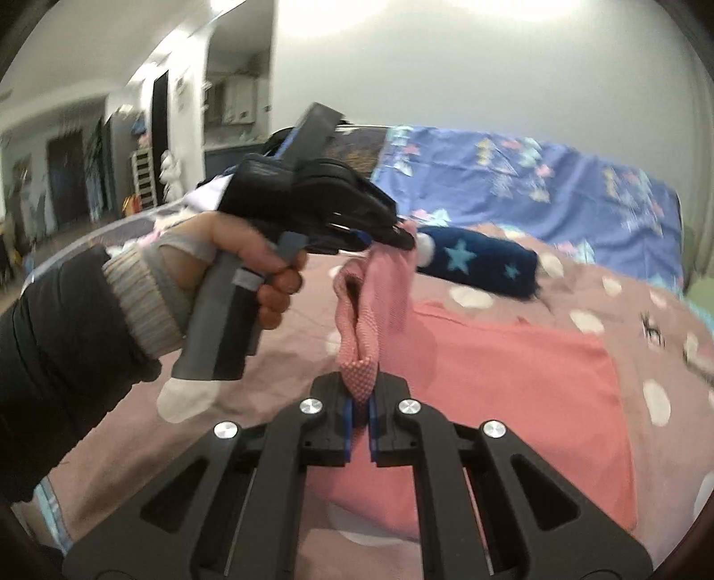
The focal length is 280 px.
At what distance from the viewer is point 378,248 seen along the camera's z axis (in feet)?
0.563

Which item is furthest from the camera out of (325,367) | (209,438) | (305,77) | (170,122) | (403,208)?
(170,122)

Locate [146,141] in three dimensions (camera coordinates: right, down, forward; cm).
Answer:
(-322.3, -213.0, 279.9)

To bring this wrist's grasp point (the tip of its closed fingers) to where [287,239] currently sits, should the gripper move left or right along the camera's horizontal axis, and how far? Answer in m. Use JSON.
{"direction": "left", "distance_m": 0.045}

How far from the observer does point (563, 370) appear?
8.63 inches

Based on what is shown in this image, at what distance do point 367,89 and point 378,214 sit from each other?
4.964 ft

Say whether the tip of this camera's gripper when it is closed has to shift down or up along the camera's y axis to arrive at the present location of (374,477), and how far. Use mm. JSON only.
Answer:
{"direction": "down", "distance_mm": 96}

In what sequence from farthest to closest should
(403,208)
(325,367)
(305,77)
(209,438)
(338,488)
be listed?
(305,77)
(403,208)
(325,367)
(338,488)
(209,438)

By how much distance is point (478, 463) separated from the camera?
63 mm

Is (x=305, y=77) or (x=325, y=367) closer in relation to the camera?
(x=325, y=367)

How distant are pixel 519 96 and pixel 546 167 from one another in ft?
1.353

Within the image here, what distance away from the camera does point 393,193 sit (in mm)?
1054

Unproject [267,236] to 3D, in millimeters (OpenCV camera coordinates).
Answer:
(-55, -27, 159)

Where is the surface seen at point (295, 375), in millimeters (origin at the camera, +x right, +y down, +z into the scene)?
(-60, 91, 249)

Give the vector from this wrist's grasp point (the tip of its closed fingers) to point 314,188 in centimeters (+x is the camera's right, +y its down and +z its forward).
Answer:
(-2.5, -8.7, 1.3)

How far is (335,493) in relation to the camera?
0.452ft

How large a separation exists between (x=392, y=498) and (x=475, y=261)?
1.234 ft

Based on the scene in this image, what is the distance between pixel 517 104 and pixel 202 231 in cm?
137.9

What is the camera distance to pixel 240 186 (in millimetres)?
134

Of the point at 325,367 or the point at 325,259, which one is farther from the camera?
the point at 325,259

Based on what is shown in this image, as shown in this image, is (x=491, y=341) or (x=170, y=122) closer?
(x=491, y=341)

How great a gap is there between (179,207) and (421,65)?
1.312 meters

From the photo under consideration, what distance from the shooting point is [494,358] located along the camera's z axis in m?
0.253

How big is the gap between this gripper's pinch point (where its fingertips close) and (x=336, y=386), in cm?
3.3

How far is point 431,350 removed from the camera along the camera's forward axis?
269 millimetres

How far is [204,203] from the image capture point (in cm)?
74.4

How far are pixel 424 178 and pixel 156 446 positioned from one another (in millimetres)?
1168
